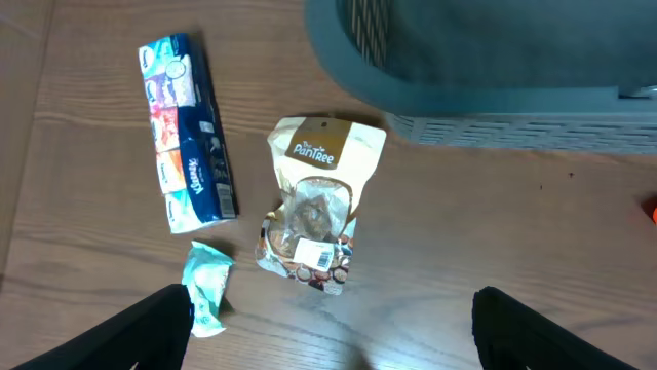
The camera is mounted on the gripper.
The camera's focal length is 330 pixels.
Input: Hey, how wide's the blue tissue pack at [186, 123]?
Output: Approximately 3.4 inches
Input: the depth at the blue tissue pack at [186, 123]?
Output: Approximately 16.9 inches
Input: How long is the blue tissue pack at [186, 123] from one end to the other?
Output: Approximately 10.3 inches
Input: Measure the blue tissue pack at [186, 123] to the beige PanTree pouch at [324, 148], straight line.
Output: Approximately 7.2 inches
